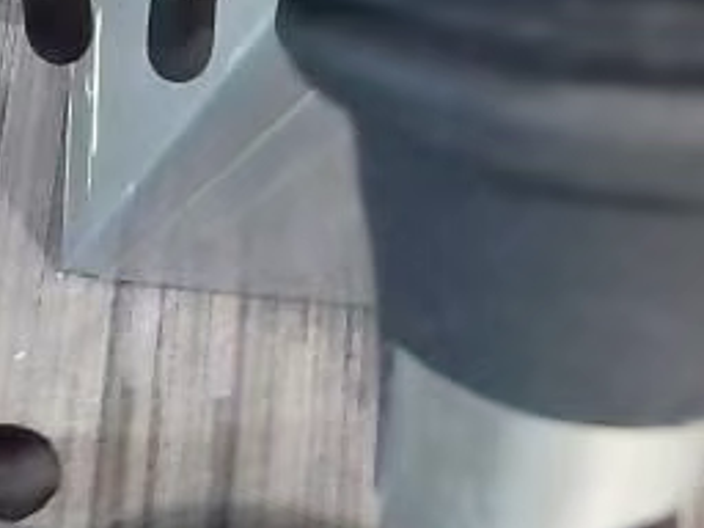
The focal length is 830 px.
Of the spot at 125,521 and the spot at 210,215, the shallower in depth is the spot at 210,215.
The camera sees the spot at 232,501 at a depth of 623 mm.
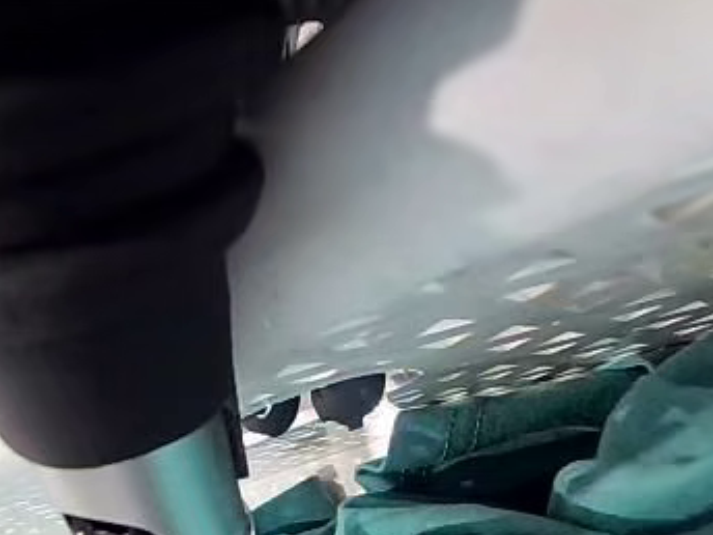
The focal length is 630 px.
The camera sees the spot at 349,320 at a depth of 77 mm.
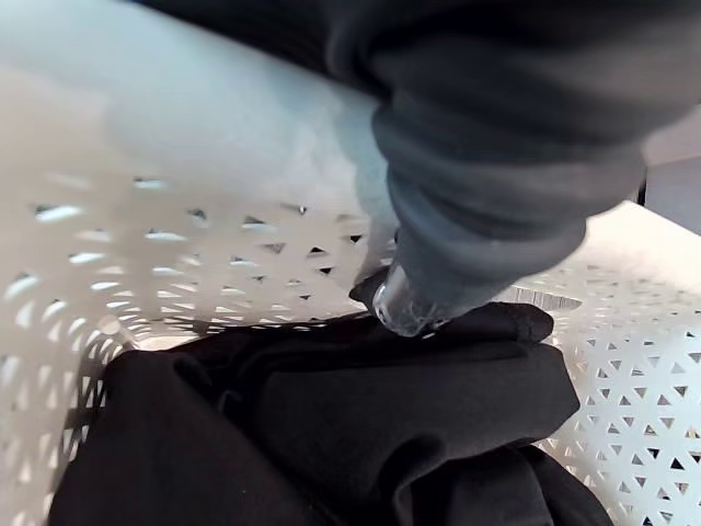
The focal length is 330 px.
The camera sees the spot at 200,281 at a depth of 93 mm.
